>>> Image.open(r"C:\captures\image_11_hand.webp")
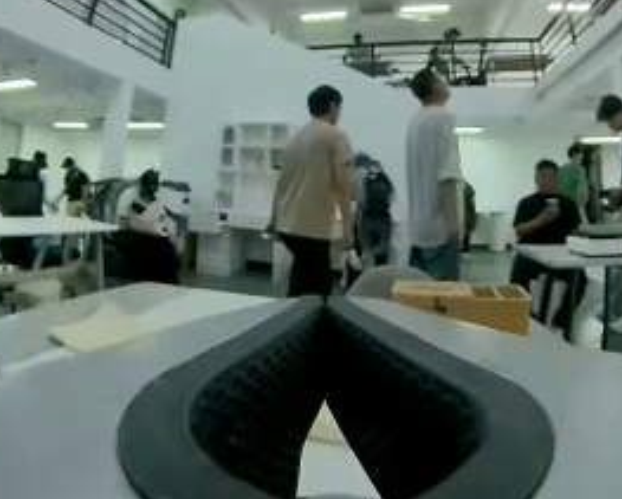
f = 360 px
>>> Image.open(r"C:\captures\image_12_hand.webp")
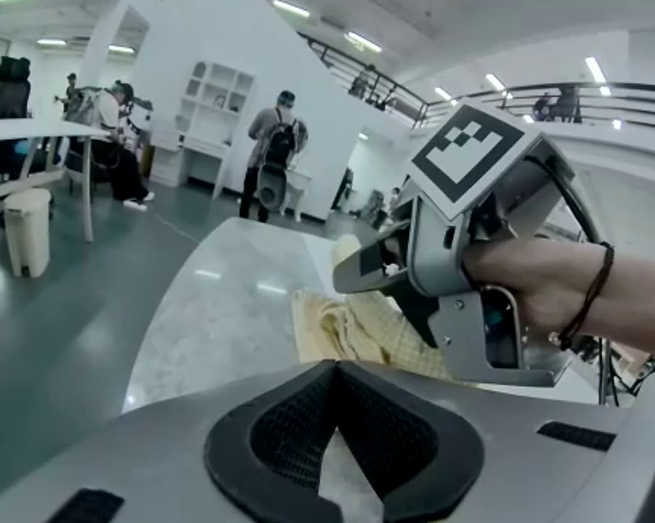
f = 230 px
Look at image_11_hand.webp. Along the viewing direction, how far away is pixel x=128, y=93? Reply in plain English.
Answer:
Pixel x=128, y=93 has a depth from the camera of 4.10 m.
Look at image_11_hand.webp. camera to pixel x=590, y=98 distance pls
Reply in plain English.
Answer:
Pixel x=590, y=98 lies at roughly 3.88 m from the camera.
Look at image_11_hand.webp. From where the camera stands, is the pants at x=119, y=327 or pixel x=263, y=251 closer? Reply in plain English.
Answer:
Of the pants at x=119, y=327 and pixel x=263, y=251, the one in front from the camera's view is the pants at x=119, y=327.
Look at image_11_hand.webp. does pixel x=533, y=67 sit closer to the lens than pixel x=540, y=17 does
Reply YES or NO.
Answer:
YES
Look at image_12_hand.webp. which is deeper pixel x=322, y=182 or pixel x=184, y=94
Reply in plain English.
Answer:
Between pixel x=184, y=94 and pixel x=322, y=182, the one that lies farther from the camera is pixel x=322, y=182.
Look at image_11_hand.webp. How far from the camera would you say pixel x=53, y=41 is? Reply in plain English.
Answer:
The distance from the camera to pixel x=53, y=41 is 2.88 m.
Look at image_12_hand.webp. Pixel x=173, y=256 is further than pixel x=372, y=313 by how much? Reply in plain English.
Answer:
Taking pixel x=372, y=313 as the reference, pixel x=173, y=256 is farther away by 1.33 m.
